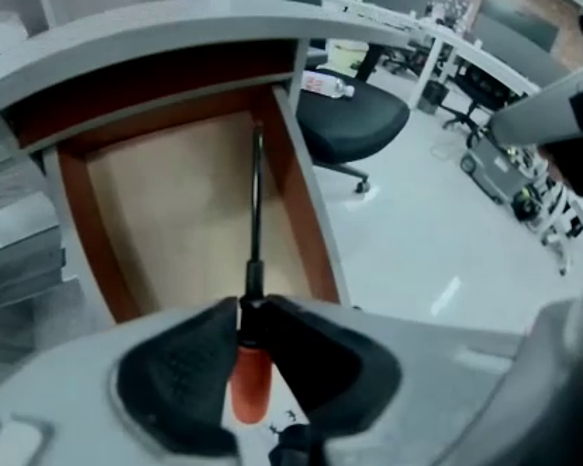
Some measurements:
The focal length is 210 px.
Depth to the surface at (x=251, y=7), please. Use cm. Approx. 8.0 centimeters
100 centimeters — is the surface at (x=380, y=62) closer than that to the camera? No
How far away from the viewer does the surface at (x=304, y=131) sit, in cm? Approx. 46.8 centimeters
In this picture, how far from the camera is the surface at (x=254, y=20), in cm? Approx. 5.9 centimeters
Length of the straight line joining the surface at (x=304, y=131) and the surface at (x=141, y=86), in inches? Approx. 16.9 inches
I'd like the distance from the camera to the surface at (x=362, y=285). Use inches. Approx. 31.1 inches
